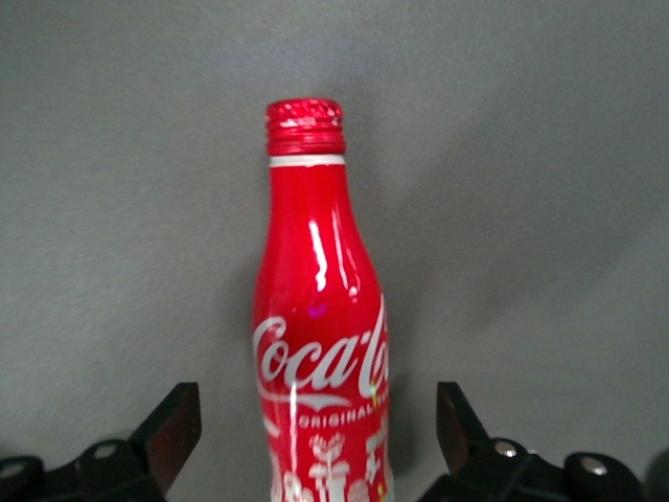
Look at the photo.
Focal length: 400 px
At what distance from the camera does the spot at (508, 40) appear, in cm?

From where the picture was taken, the spot at (508, 40) is about 17.3 centimeters away.

Which is farther away in this picture, the spot at (59, 146) or the spot at (79, 482)?

In this photo, of the spot at (59, 146) and the spot at (79, 482), the more distant one is the spot at (59, 146).

Give the depth of the spot at (523, 117) relative to the camera. Report lengths in cm.

In this image, the depth of the spot at (523, 117) is roughly 17.9 centimeters.

From where this photo was taken, how far away is the spot at (13, 367), in cm?

The spot at (13, 367) is at a depth of 17.1 centimeters.

Next, the distance between the spot at (523, 117) and the spot at (13, 367). Report lengths in cm.

Taking depth into account, the spot at (523, 117) and the spot at (13, 367) are 24.8 centimeters apart.

Tell me the distance from the viewpoint to the spot at (501, 103). Report lengths in cm.

The range from the camera to the spot at (501, 103) is 17.7 centimeters.

